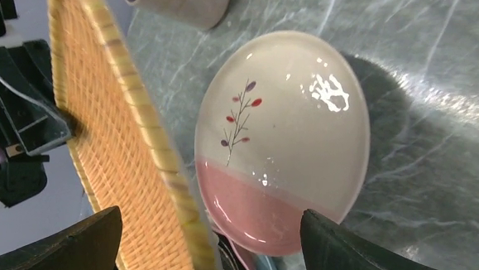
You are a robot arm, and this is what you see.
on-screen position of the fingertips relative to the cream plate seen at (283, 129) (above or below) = below
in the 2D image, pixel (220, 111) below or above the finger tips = above
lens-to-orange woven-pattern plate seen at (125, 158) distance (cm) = 22.3
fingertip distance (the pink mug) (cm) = 34.2
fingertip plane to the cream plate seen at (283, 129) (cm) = 14.2
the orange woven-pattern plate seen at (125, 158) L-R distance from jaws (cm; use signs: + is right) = -6.0
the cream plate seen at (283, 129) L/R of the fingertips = right
